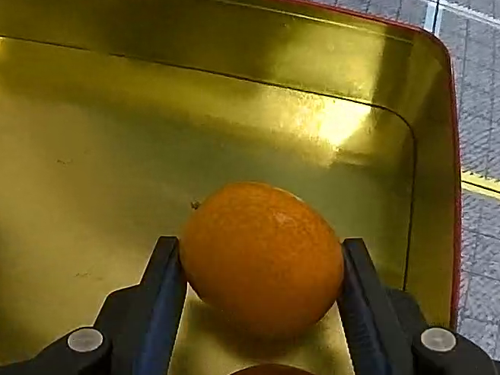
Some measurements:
From the camera's viewpoint, the closer of the gold tray near [73, 107] and the large orange citrus fruit near [259, 254] is the large orange citrus fruit.
The estimated width of the large orange citrus fruit near [259, 254] is 1.5 in.
